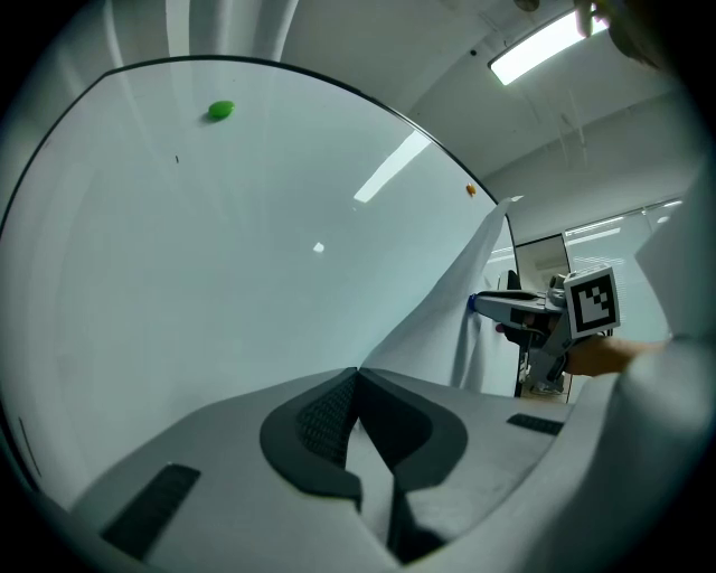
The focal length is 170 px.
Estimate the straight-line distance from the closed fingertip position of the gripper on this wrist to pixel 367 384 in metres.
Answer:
0.021

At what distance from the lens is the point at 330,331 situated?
0.442 ft

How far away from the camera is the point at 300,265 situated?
5.13 inches

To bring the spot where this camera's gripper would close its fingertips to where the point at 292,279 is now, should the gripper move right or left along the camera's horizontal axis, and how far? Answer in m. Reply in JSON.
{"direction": "left", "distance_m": 0.059}

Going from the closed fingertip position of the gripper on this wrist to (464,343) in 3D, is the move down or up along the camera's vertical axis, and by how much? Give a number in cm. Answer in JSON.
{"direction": "down", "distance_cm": 3.0}

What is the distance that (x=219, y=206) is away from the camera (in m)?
0.104

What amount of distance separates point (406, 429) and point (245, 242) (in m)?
0.154

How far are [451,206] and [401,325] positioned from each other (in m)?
0.232

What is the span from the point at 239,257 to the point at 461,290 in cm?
26.9

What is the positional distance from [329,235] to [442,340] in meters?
0.183

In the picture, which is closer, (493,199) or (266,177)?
(266,177)

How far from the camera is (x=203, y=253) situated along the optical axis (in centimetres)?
9.7

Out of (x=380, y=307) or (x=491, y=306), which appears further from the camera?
(x=491, y=306)

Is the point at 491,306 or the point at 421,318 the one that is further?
the point at 491,306

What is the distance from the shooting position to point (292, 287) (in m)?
0.126

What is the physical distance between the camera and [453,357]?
205mm

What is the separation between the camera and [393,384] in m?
0.082

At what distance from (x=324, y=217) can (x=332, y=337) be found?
0.346 feet

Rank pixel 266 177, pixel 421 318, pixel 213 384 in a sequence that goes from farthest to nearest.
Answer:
pixel 421 318, pixel 266 177, pixel 213 384

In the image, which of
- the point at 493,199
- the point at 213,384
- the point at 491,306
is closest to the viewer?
the point at 213,384

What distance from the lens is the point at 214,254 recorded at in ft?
0.330

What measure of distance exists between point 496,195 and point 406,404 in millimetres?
3129

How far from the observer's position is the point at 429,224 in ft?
0.704

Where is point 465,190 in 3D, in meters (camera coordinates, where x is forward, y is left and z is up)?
(0.306, -0.235, 0.211)

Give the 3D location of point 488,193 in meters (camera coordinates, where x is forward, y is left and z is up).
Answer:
(0.397, -0.390, 0.283)

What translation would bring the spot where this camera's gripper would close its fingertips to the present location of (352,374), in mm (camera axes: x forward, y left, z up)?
(-14, 12, 0)

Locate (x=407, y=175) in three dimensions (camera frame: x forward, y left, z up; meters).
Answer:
(0.212, -0.070, 0.160)
